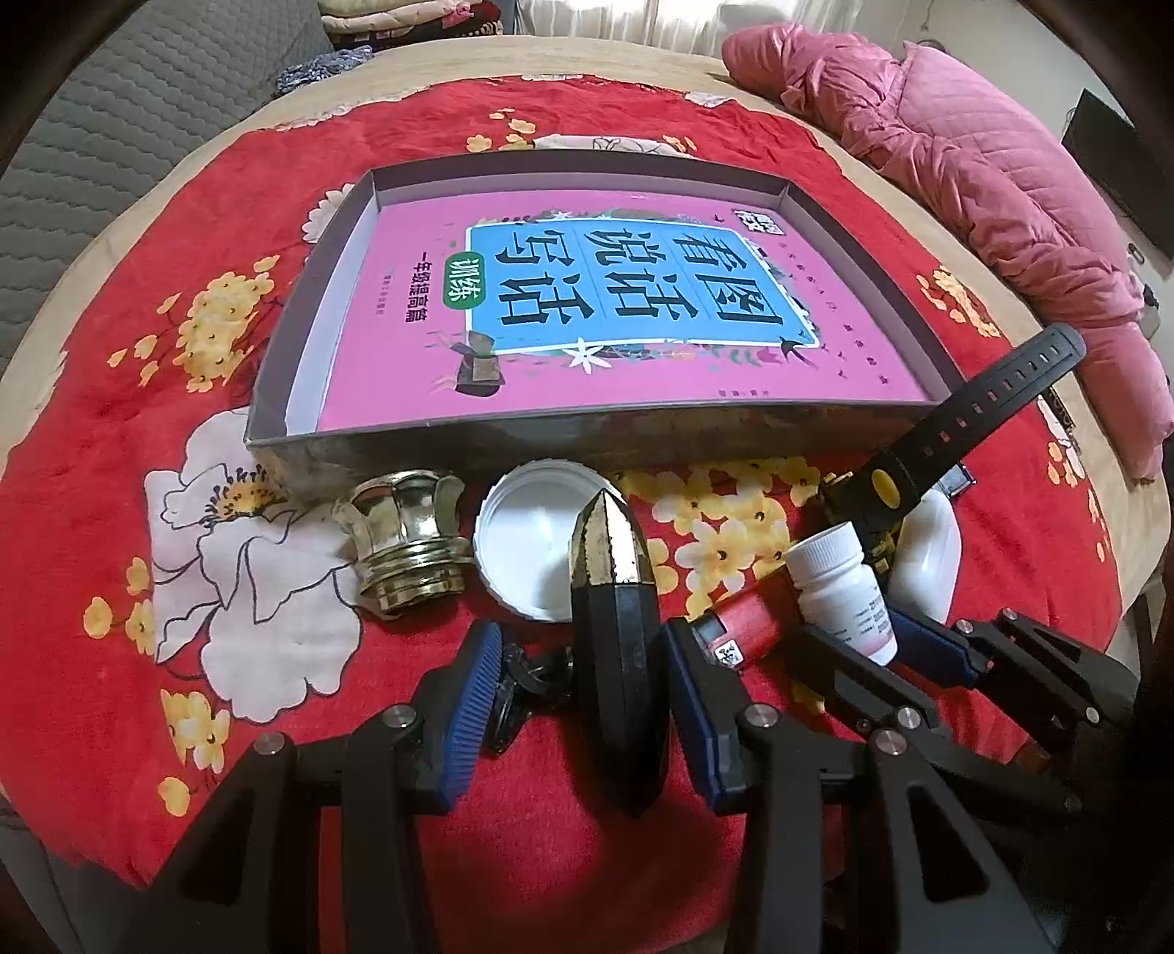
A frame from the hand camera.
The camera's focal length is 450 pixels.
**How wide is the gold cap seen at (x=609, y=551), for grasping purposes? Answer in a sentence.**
From the image, the width of the gold cap seen at (x=609, y=551) is estimated at 2.0 cm.

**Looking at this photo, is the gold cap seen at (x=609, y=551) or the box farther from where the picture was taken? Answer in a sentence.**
Looking at the gold cap seen at (x=609, y=551) and the box, the one further back is the box.

